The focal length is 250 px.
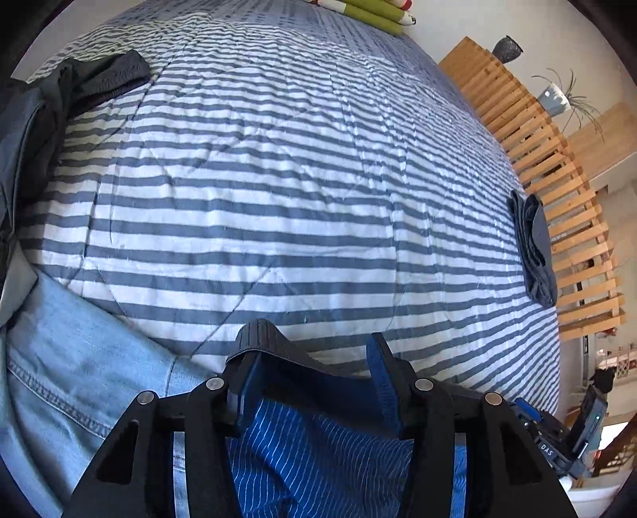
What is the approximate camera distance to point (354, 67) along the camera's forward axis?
1.095 ft

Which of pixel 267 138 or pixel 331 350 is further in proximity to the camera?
pixel 267 138

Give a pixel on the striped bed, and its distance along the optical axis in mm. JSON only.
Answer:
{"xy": [247, 191], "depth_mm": 188}

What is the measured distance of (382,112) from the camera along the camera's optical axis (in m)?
0.310

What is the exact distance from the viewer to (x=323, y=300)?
19.0cm

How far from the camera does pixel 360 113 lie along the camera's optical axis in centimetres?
28.7

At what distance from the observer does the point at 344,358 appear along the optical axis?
18.3 cm

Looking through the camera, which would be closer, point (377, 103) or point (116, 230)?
point (116, 230)

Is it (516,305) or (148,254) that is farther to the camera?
(516,305)

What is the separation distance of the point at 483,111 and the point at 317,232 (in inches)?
41.84

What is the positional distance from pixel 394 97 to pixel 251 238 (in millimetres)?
394

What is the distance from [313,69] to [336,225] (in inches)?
11.23

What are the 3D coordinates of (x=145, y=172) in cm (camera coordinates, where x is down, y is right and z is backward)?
(-8.3, -14.6, -15.5)

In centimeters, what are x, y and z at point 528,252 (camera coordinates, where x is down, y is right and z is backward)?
(-4.0, 41.6, -35.8)

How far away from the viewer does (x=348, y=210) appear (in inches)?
8.78

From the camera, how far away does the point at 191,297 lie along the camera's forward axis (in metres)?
0.151

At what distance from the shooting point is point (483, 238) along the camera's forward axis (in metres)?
0.324

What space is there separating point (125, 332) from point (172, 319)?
0.036 metres
